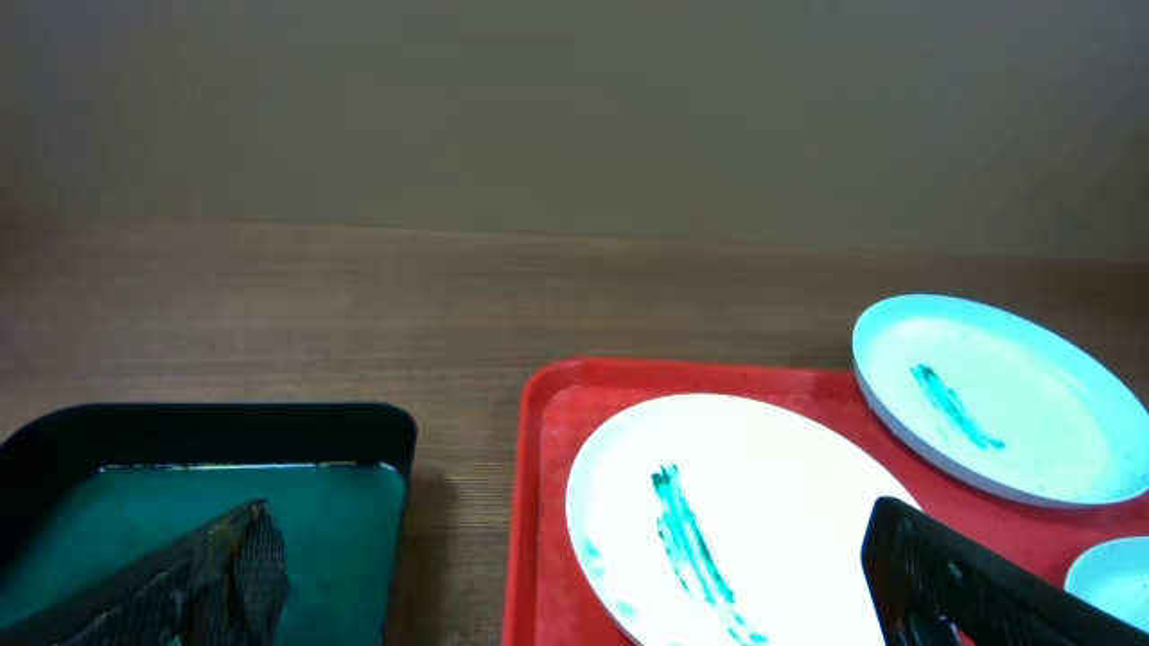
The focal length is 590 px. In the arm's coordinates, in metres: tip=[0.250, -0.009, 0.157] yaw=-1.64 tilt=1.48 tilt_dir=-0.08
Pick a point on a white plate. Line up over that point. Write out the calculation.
White plate: pixel (711, 463)
Going straight down, the gripper lands: below the picture
Offset right in the picture: about 0.095 m
Offset up in the picture: about 0.187 m
Picture right, in the arm's axes = (cos(yaw), sin(yaw)) = (cos(-1.64), sin(-1.64)) = (-0.069, -0.998)
Picture up, in the arm's axes = (-sin(yaw), cos(yaw)) = (0.998, -0.069)
Move = offset right * picture right + offset up * picture up = 0.095 * (-0.069, -0.998) + 0.187 * (0.998, -0.069) = (0.180, -0.108) m
New position = tip + move = (0.250, -0.009) + (0.180, -0.108) = (0.430, -0.117) m
Length of the move = sqrt(0.180^2 + (-0.108)^2) = 0.210 m
Lined up before the move (within 0.02 m)? 0.210 >= 0.02, so no
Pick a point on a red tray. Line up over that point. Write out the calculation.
Red tray: pixel (584, 388)
Going straight down, the gripper lands: below the picture
Offset right in the picture: about 0.020 m
Offset up in the picture: about 0.256 m
Picture right, in the arm's axes = (cos(yaw), sin(yaw)) = (cos(-1.64), sin(-1.64)) = (-0.069, -0.998)
Picture up, in the arm's axes = (-sin(yaw), cos(yaw)) = (0.998, -0.069)
Move = offset right * picture right + offset up * picture up = 0.020 * (-0.069, -0.998) + 0.256 * (0.998, -0.069) = (0.254, -0.038) m
New position = tip + move = (0.250, -0.009) + (0.254, -0.038) = (0.504, -0.047) m
Length of the move = sqrt(0.254^2 + (-0.038)^2) = 0.257 m
Lined up before the move (within 0.02 m)? 0.257 >= 0.02, so no
